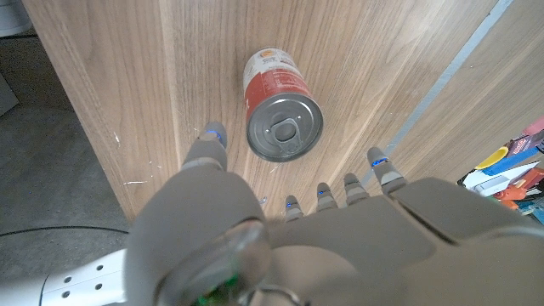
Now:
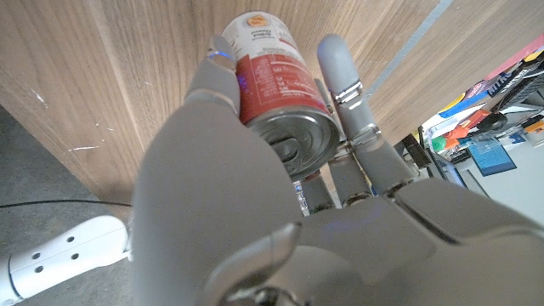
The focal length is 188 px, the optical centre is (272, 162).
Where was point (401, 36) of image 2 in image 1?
[418, 91]
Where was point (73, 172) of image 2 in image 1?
[121, 204]
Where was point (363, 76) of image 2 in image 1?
[385, 126]
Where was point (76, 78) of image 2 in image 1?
[146, 124]
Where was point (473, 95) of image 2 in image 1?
[520, 151]
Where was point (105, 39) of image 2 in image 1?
[172, 96]
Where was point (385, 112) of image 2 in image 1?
[414, 163]
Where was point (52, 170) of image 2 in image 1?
[101, 208]
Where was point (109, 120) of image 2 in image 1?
[160, 158]
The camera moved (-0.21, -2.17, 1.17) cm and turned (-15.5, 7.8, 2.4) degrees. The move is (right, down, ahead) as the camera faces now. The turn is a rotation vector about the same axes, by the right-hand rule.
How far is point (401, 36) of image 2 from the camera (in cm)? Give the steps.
In image 1: (418, 91)
Lens distortion: small, but non-square pixels can throw off triangulation
Depth: about 25.2 cm
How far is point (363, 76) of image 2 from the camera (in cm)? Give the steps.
In image 1: (385, 126)
Lens distortion: small, but non-square pixels can throw off triangulation
Depth: about 29.1 cm
